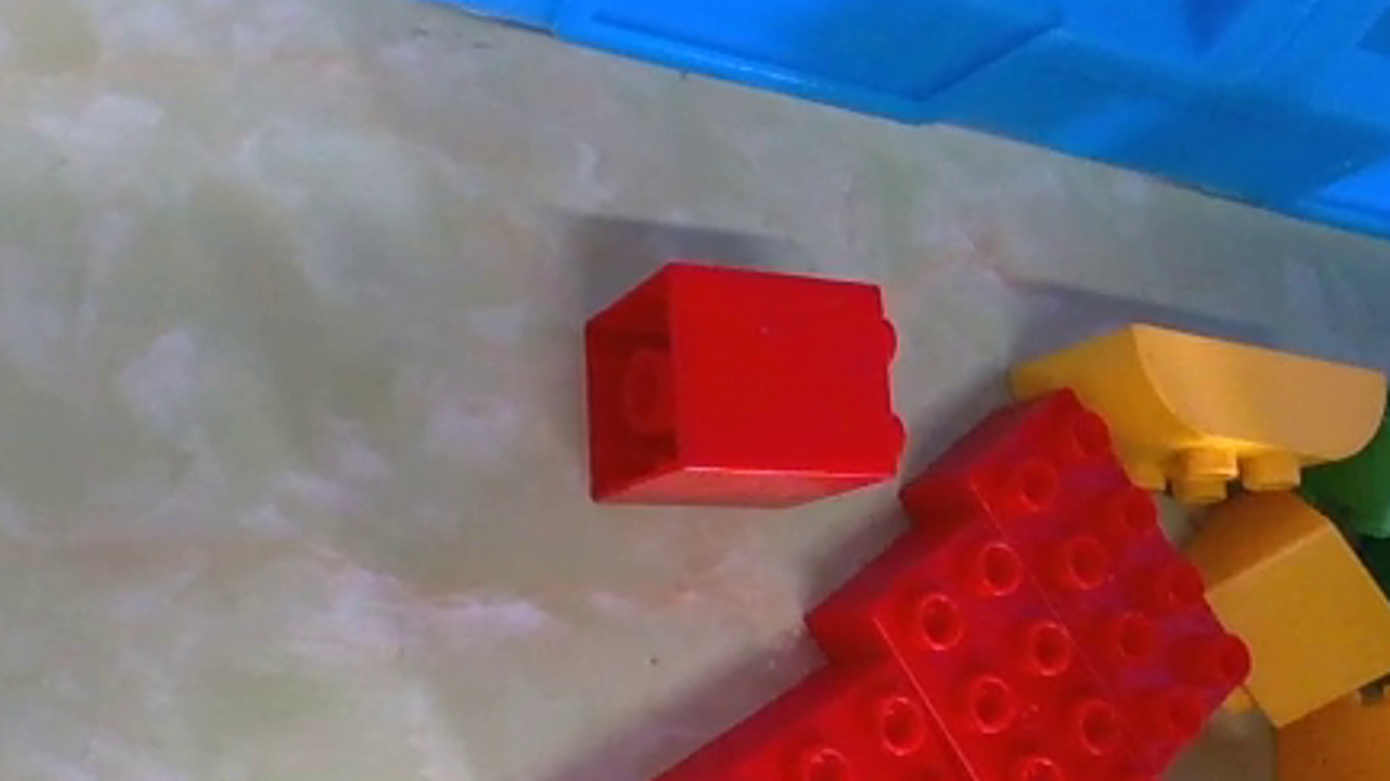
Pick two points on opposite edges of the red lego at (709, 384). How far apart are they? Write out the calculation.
Actual size ~ 4.8 cm
Opposite edges: (587, 384), (888, 384)
Apparent size = 888 - 587 = 301 px
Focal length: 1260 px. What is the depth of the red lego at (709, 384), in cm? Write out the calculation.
Distance = focal length * actual size / apparent size = 1260 * 4.8 / 301 = 20.1 cm
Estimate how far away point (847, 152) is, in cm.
24.5
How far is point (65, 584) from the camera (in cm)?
17.9
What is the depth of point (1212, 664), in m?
0.222
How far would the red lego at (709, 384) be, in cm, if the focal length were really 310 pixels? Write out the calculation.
Distance = focal length * actual size / apparent size = 310 * 4.8 / 301 = 4.9 cm
